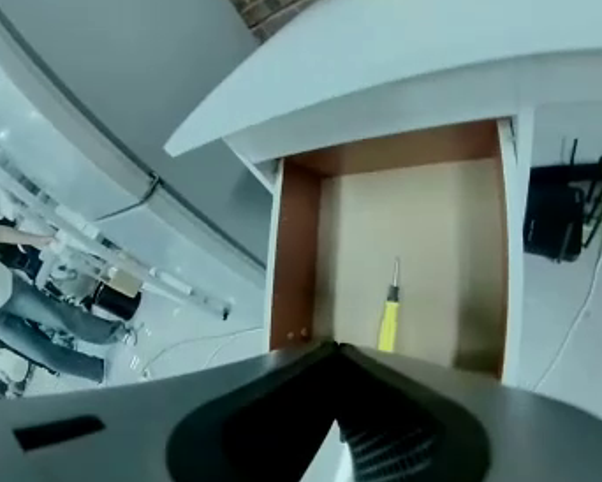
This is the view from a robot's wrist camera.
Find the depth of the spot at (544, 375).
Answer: 19.0 inches
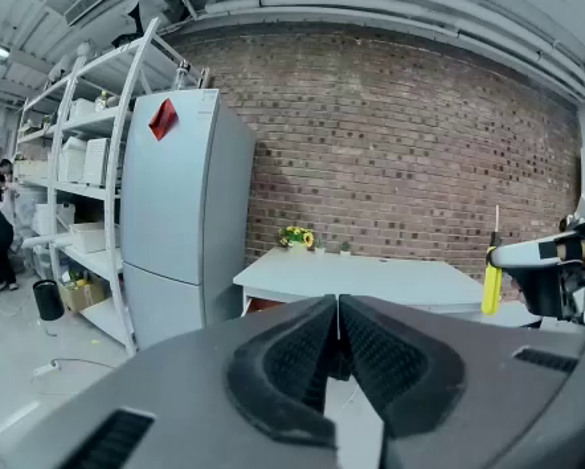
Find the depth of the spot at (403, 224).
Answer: 47.4 inches
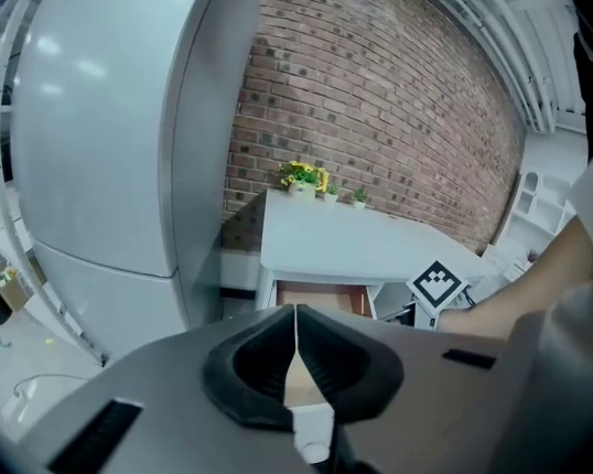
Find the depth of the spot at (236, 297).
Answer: 40.6 inches
